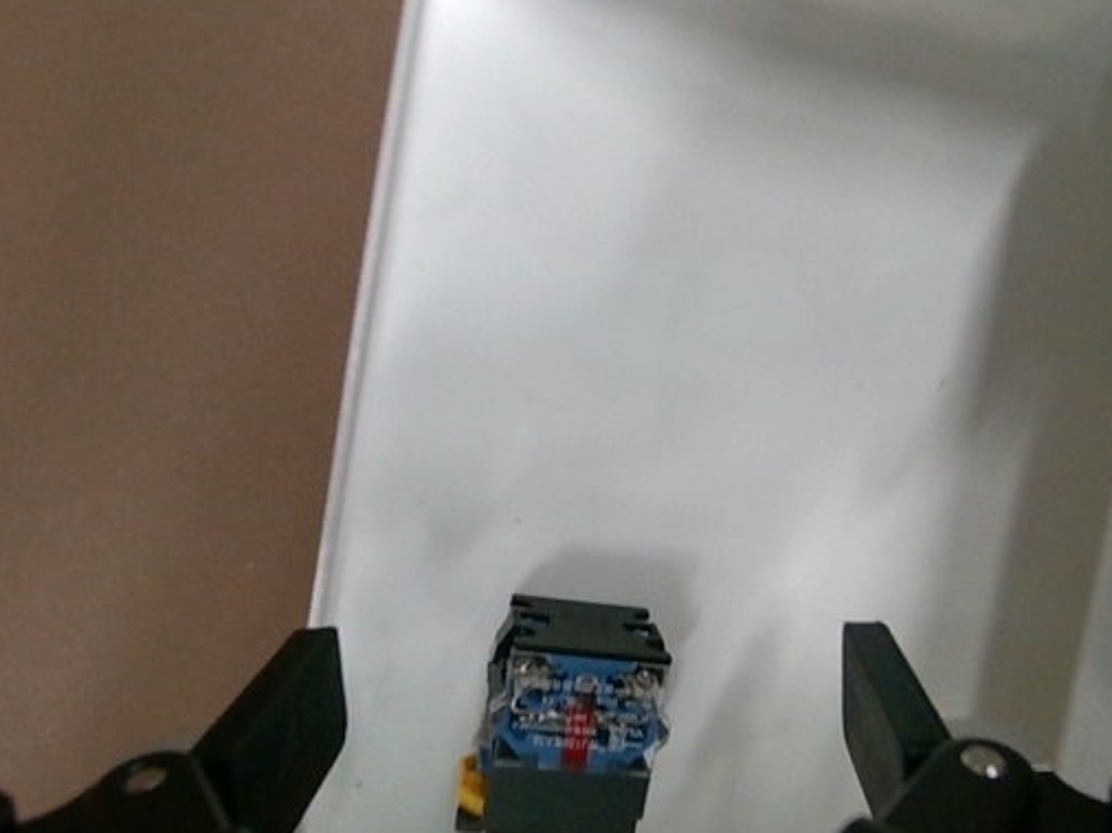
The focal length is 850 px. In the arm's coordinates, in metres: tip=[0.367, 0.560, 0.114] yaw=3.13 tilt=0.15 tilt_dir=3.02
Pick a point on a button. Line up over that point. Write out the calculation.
Button: pixel (576, 724)
Spot straight below the gripper: (578, 563)
Offset right in the image ~ -0.004 m
Offset up in the image ~ -0.020 m
Image right, in the arm's axes = (cos(yaw), sin(yaw)) = (cos(3.13), sin(3.13)) = (-1.000, 0.012)
Image up, in the arm's axes = (-sin(yaw), cos(yaw)) = (-0.012, -1.000)
Move = offset right * image right + offset up * image up = -0.004 * (-1.000, 0.012) + (-0.020) * (-0.012, -1.000) = (0.004, 0.020) m
Goal = tip + move = (0.367, 0.560) + (0.004, 0.020) = (0.371, 0.580) m
Length of the move = sqrt(0.004**2 + 0.020**2) = 0.02040 m
Lined up already (within 0.02 m)? 0.02040 >= 0.02, so no
